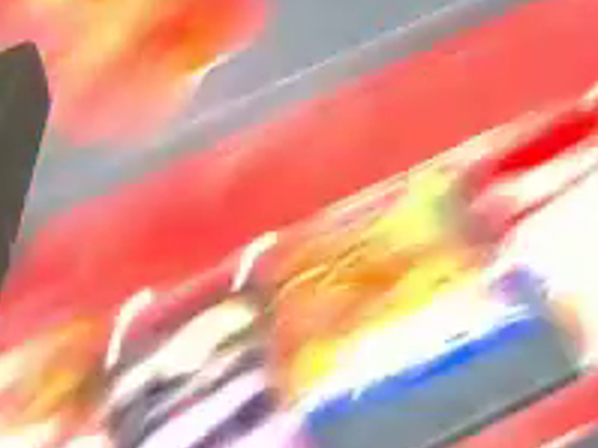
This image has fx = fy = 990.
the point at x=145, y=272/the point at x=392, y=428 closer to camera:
point at x=145, y=272
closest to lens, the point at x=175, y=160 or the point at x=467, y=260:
point at x=175, y=160
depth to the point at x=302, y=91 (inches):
12.1
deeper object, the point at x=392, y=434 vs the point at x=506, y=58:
point at x=392, y=434
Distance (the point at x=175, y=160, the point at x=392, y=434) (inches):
16.4
